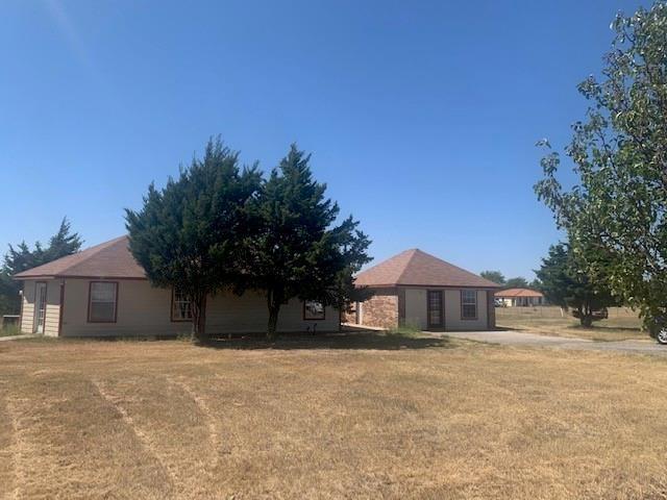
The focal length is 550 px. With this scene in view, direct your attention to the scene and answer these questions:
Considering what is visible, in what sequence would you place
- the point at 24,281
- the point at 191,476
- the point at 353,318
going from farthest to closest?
the point at 353,318 > the point at 24,281 > the point at 191,476

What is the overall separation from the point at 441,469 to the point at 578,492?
4.41 ft

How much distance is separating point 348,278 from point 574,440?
43.9 feet

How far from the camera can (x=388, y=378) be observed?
11.8 metres

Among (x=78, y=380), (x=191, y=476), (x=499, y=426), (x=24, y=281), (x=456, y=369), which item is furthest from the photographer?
(x=24, y=281)

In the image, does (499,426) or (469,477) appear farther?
(499,426)

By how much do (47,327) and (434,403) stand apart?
1723cm

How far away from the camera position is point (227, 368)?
42.9ft

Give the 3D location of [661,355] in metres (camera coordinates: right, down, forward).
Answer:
(10.61, 3.42, 17.80)

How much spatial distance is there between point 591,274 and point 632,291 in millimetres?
522

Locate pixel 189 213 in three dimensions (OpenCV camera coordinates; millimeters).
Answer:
(-4763, -1221, 18141)

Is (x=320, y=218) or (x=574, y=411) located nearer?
(x=574, y=411)

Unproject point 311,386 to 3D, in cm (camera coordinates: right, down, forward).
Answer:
(-43, 264, 1059)

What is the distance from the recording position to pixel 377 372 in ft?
41.8

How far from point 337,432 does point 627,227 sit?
4.32 m

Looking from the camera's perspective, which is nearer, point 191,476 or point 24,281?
point 191,476

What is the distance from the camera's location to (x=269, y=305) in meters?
20.9

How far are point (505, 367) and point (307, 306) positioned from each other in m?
12.3

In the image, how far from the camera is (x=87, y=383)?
10.4 meters

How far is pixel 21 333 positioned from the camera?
22.0m

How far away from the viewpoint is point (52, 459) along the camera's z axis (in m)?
5.91

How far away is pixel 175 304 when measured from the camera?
73.3 feet

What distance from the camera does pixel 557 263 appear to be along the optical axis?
35219 mm
